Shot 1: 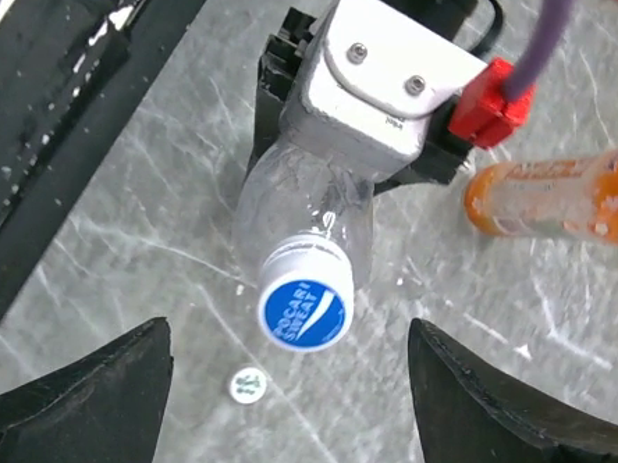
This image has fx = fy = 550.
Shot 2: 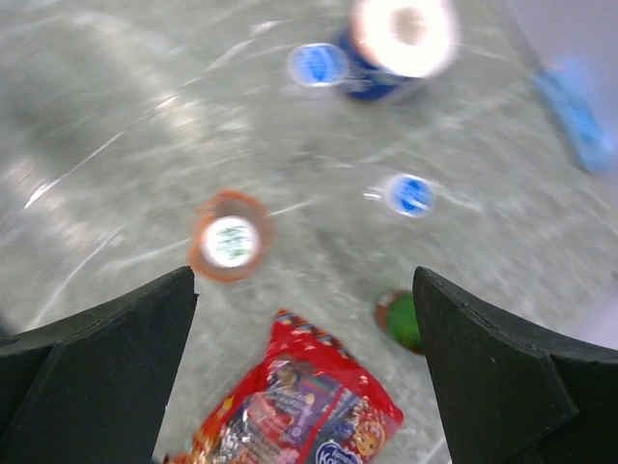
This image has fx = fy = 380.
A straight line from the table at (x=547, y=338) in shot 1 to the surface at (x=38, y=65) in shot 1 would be 50 centimetres long.
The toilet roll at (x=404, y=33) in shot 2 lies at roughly 38 centimetres from the camera.
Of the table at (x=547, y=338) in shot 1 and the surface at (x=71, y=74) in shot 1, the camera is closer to the surface at (x=71, y=74) in shot 1.
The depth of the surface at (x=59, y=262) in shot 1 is 38 centimetres.
